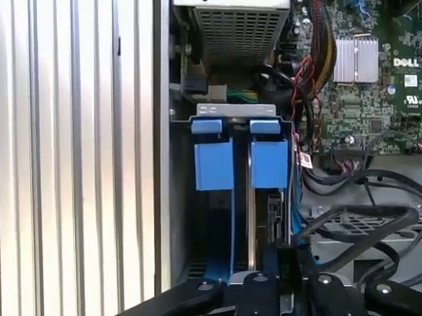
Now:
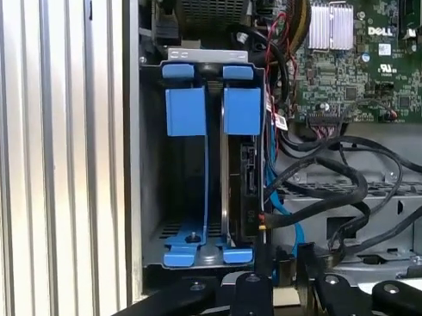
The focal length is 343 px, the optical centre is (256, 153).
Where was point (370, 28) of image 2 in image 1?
[396, 60]
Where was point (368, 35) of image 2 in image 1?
[393, 67]
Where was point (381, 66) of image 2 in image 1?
[408, 98]
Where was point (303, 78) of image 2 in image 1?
[327, 112]
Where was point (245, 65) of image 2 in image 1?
[273, 118]
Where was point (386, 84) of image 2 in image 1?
[412, 116]
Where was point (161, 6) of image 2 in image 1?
[189, 57]
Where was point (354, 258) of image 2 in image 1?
hidden
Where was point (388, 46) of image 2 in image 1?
[415, 77]
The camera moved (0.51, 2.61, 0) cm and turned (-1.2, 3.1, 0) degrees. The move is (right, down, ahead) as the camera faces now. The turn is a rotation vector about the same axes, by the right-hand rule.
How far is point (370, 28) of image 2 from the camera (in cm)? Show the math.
Match in image 1: (396, 60)
Lens distortion: small
With the camera's turn undone = (396, 60) rotated by (1.2, -3.1, 0) degrees = (376, 54)
Shift in y = 54 - 28 = 26 px
Pixels from centre = 54 - 153 = -99 px
Depth = (focal length * move down - pixels from centre * move ahead) / shift = (343 * 2.61 - (-99) * 0) / 26 = (895.23 - 0) / 26 = 895.23 / 26 = 34.4 cm
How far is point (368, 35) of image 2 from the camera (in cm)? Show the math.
Match in image 1: (393, 67)
Lens distortion: small
With the camera's turn undone = (393, 67) rotated by (1.2, -3.1, 0) degrees = (373, 61)
Shift in y = 61 - 35 = 26 px
Pixels from centre = 61 - 153 = -92 px
Depth = (focal length * move down - pixels from centre * move ahead) / shift = (343 * 2.61 - (-92) * 0) / 26 = (895.23 - 0) / 26 = 895.23 / 26 = 34.4 cm
